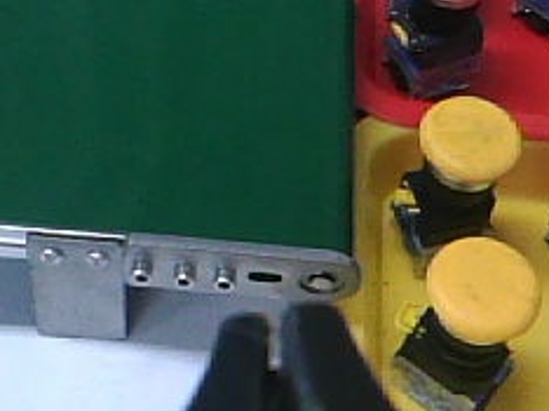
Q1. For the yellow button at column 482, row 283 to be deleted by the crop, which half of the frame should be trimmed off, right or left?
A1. right

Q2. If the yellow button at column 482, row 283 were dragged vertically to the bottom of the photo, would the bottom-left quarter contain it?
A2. no

